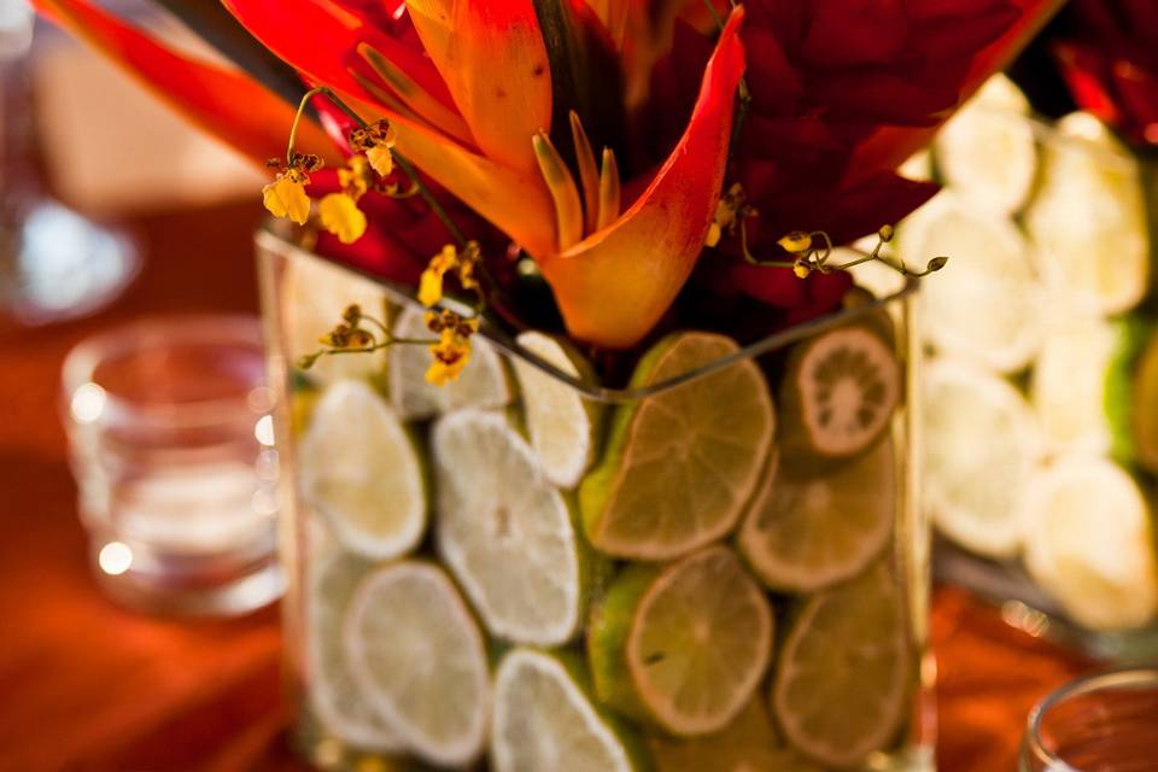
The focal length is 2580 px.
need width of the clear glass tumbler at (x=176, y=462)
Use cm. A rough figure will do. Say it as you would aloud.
Five centimetres.
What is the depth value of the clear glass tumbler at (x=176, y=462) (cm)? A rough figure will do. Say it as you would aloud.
Sixty-one centimetres.
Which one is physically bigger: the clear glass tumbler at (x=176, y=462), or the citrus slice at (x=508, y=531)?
The clear glass tumbler.
